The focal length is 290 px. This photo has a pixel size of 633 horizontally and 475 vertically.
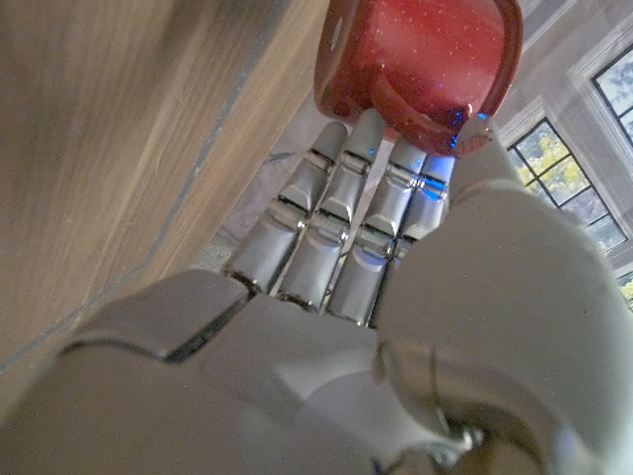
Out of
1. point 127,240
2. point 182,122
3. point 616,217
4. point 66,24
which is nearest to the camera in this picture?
point 66,24

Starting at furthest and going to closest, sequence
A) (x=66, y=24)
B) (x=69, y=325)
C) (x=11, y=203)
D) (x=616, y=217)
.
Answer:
(x=616, y=217) > (x=69, y=325) > (x=11, y=203) > (x=66, y=24)

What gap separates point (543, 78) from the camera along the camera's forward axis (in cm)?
38.3

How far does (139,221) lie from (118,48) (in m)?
0.188

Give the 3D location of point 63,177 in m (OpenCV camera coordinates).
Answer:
(-0.138, -0.030, 0.188)

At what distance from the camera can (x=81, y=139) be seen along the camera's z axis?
0.585 ft

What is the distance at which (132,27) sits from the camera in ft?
0.503

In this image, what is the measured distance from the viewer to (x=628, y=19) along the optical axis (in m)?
0.327

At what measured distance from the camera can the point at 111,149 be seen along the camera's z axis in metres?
0.204

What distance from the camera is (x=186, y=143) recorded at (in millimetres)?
277

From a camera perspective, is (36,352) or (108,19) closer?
(108,19)

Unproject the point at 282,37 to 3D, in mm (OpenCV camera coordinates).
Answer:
(-28, -170, 284)

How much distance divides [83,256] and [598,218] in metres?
0.694

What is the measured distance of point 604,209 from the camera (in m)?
0.428

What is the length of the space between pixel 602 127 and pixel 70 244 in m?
0.634

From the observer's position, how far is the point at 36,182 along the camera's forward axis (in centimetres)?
17.5

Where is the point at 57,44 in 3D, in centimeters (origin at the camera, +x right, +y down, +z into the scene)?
(-9.9, -6.9, 13.3)

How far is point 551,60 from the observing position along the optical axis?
0.372 meters

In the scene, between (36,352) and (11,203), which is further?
(36,352)

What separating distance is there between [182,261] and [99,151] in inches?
17.52

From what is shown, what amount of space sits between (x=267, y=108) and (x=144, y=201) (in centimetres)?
18.2

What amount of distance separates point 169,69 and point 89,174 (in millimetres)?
78

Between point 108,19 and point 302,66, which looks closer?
point 108,19
